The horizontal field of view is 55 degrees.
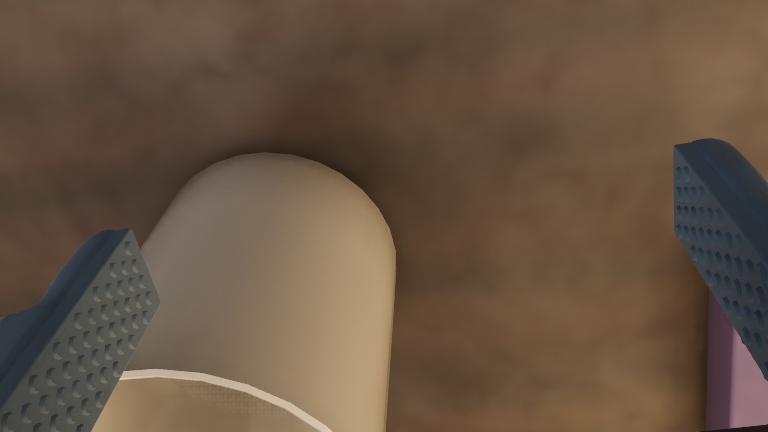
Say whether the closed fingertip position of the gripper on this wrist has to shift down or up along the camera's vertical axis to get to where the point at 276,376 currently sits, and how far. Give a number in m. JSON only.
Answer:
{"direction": "down", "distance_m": 0.037}

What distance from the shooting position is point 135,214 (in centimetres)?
30.1

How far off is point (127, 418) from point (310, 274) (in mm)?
93

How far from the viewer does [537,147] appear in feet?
0.912

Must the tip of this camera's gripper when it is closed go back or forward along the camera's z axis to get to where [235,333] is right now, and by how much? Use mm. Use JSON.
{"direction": "forward", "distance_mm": 35}

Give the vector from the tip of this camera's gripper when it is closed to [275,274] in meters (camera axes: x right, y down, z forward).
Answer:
(-0.035, 0.014, 0.062)

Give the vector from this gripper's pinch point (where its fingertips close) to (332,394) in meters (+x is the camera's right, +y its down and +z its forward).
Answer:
(-0.016, 0.044, 0.037)

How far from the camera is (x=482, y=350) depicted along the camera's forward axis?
0.326 metres

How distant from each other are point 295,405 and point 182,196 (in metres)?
0.125

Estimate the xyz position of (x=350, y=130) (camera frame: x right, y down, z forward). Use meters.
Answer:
(-0.013, -0.033, 0.279)

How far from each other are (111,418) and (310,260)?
0.302 ft

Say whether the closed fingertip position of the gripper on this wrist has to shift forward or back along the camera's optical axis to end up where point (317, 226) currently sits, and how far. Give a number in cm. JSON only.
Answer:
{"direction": "forward", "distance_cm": 9.4}

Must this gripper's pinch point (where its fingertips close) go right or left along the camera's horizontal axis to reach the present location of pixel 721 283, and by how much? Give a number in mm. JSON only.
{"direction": "right", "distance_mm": 53}

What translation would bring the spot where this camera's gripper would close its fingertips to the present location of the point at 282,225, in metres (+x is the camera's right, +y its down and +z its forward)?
(-0.036, 0.000, 0.086)

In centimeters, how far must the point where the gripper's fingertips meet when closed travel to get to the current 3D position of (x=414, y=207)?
14.1

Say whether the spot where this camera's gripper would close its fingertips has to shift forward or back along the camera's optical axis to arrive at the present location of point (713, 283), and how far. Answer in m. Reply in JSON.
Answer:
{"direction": "back", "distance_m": 0.027}

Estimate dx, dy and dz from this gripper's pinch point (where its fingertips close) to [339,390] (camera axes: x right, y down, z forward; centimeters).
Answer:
(-1.5, 4.3, 4.1)

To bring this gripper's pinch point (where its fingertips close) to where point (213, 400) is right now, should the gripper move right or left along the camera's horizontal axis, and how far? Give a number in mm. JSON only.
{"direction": "left", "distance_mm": 72}

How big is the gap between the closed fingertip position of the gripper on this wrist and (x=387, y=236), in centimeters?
13.8

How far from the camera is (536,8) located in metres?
0.253
